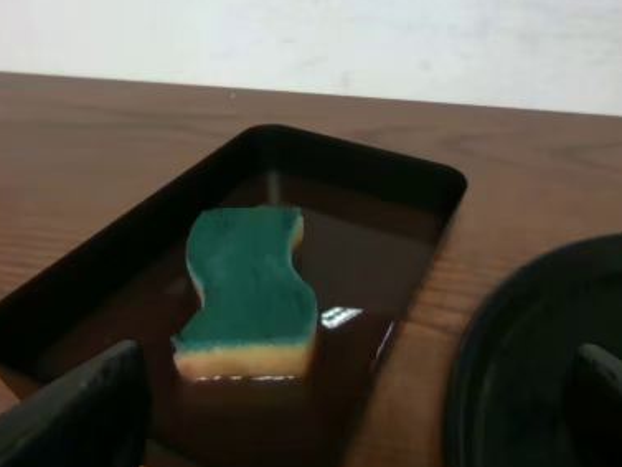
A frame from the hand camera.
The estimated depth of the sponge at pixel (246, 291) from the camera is 0.30 meters.
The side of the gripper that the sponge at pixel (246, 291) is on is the left.
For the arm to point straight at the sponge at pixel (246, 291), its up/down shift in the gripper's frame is 0.11 meters down.
